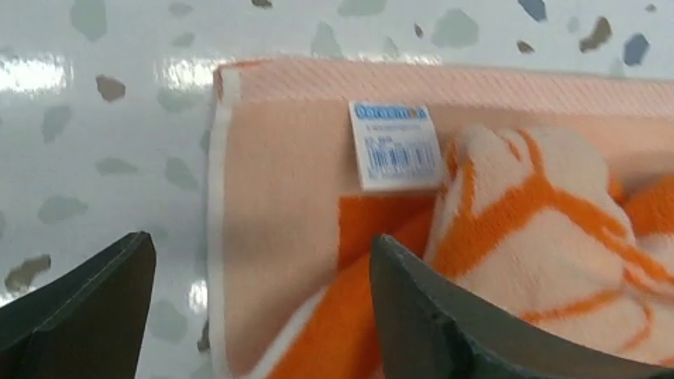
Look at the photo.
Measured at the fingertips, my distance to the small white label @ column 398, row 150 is 9.6 cm.
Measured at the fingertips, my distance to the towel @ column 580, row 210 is 11.4 cm.
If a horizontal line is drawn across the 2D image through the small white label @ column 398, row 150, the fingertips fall below it.
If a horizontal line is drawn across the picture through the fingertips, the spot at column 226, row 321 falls below it.
